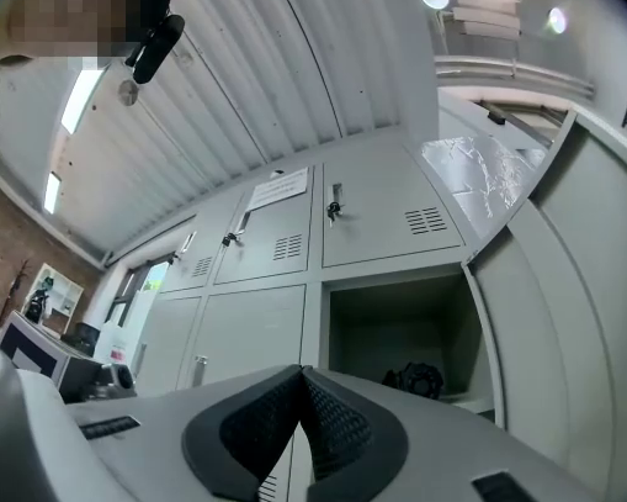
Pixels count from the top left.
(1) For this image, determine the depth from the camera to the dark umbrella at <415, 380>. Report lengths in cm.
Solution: 22.5 cm
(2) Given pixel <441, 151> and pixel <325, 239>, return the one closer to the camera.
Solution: Pixel <325, 239>
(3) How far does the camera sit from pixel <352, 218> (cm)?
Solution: 39.5 cm
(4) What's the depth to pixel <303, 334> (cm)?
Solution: 27.9 cm
